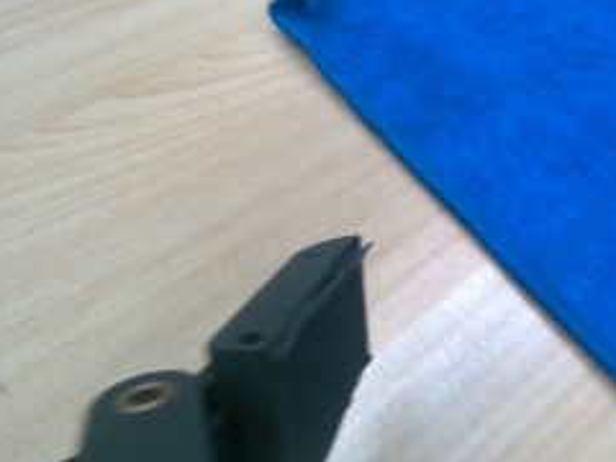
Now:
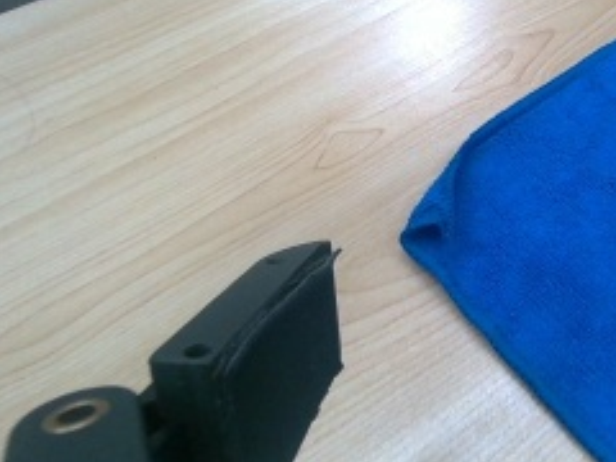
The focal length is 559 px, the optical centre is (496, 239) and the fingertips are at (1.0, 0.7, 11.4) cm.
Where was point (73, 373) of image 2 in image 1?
out of view
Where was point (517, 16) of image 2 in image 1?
out of view
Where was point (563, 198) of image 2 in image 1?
out of view
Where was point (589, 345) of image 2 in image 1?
[440, 108]
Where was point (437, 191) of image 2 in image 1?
out of view
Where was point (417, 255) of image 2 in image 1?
[284, 26]
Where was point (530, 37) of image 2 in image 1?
out of view
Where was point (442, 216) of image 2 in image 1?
out of view
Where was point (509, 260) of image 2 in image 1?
[375, 39]
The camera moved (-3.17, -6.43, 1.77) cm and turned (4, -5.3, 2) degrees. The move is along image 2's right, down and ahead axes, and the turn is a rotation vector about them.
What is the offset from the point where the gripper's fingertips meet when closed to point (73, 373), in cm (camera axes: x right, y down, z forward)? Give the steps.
Same point in image 1: out of view, so can't triangulate
Depth ~ 17.1 cm
Right of the camera ~ -13.1 cm
Down from the camera ~ 4.2 cm
Offset = (right, down, depth) - fingertips = (-13.1, 4.2, 17.1) - (1.0, 0.7, 11.4) = (-14.1, 3.5, 5.7) cm
If I closed now, would that point be between the fingertips? no
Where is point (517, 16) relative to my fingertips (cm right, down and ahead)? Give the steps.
Same point in image 1: out of view, so can't triangulate
Depth ~ 27.3 cm
Right of the camera = (x - centre x) * depth / focal length = (517 - 496) * 27.3 / 559 = 1.0 cm
Down from the camera = (y - centre y) * depth / focal length = (16 - 239) * 27.3 / 559 = -10.9 cm
Offset = (right, down, depth) - fingertips = (1.0, -10.9, 27.3) - (1.0, 0.7, 11.4) = (0.0, -11.6, 15.9) cm
If I closed now, would that point be between the fingertips? no
